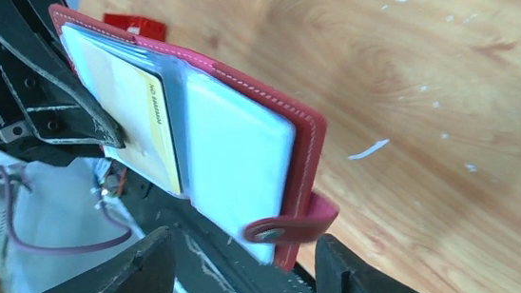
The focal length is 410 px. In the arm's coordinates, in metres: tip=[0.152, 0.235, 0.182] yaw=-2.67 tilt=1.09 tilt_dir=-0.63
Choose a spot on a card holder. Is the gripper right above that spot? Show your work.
Card holder: pixel (268, 130)
Where the gripper would land: (417, 220)
Gap right in the picture ≈ 0.000 m
Gap up in the picture ≈ 0.042 m
Picture right, in the arm's axes = (cos(yaw), sin(yaw)) = (cos(-2.67), sin(-2.67)) = (-0.891, -0.454)
Picture up, in the arm's axes = (-sin(yaw), cos(yaw)) = (0.454, -0.891)
Move = gap right × picture right + gap up × picture up = 0.000 × (-0.891, -0.454) + 0.042 × (0.454, -0.891) = (0.019, -0.037) m
Target = tip + move = (0.152, 0.235) + (0.019, -0.037) = (0.171, 0.198) m
Distance to move = √(0.019² + (-0.037)²) = 0.042 m
Lined up (within 0.02 m)? 0.042 ≥ 0.02, so no
